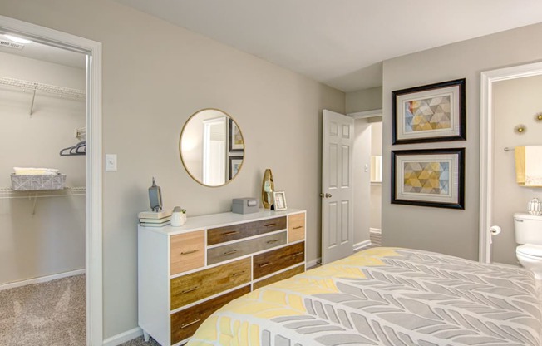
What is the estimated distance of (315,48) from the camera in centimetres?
285

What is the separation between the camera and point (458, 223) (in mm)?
2717

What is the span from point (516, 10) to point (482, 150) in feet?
3.66

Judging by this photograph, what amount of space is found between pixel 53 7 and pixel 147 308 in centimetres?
211

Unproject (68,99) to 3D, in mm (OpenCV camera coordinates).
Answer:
(-2420, -879, 3381)

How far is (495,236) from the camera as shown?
360 centimetres

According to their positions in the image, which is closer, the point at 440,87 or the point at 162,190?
the point at 162,190

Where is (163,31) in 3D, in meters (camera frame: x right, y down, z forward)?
(-0.88, -1.16, 2.32)

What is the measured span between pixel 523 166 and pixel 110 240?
4.40 metres

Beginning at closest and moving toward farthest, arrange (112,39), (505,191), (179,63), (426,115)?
(112,39) → (179,63) → (426,115) → (505,191)

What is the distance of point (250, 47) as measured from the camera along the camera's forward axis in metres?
2.85

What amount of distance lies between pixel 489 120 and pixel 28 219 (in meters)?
4.74

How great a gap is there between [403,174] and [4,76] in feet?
14.2

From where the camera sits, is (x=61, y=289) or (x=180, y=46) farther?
(x=61, y=289)

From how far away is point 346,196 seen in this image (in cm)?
420

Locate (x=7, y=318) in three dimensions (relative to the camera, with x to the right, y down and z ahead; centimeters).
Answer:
(-219, 121, 234)

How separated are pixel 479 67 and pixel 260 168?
2301mm

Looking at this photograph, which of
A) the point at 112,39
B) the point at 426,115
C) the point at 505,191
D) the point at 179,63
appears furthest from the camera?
the point at 505,191

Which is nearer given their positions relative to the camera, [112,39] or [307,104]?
[112,39]

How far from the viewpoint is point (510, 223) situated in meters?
3.50

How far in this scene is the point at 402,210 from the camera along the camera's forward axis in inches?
121

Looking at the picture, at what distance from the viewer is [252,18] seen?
228cm

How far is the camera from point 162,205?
84.7 inches
